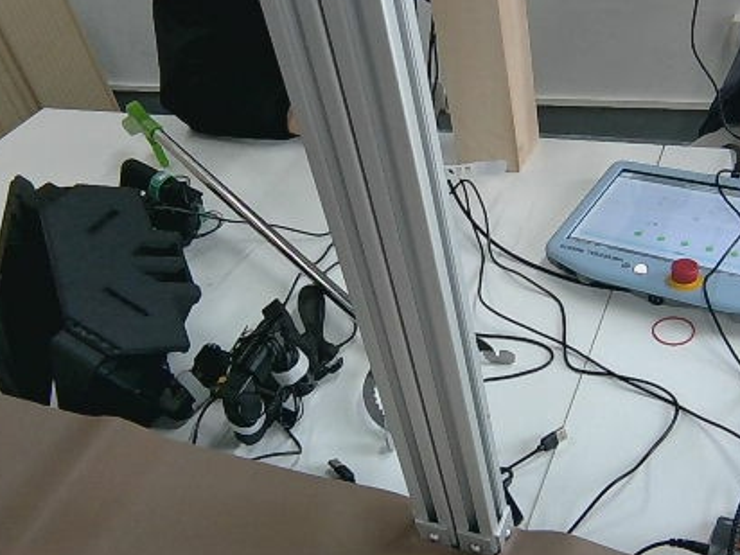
nearer the camera, pixel column 333, row 151 or pixel column 733, row 85	pixel column 333, row 151
deeper object, pixel column 487, row 184 vs pixel column 61, row 493	pixel column 487, row 184
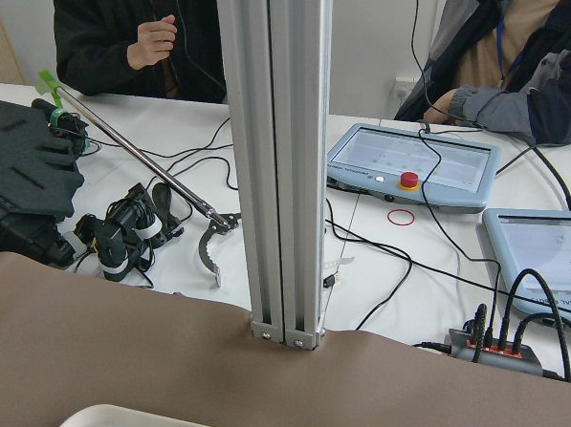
nearer the camera, pixel column 98, row 43 or pixel column 192, row 292	pixel column 192, row 292
deeper object, pixel column 494, row 95 vs pixel column 548, row 220	pixel column 494, row 95
